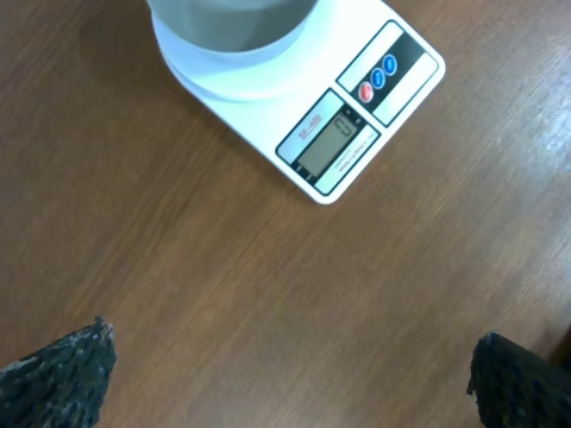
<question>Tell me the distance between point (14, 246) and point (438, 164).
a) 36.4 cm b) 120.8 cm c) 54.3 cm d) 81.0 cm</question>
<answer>a</answer>
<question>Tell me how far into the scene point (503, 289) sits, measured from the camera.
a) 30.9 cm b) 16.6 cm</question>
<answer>a</answer>
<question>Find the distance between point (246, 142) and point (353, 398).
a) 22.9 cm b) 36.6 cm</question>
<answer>a</answer>
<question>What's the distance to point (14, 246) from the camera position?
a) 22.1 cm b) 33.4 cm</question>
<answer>b</answer>
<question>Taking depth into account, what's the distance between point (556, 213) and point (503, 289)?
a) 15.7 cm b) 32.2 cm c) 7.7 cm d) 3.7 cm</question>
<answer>c</answer>
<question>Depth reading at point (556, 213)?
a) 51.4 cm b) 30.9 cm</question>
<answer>b</answer>
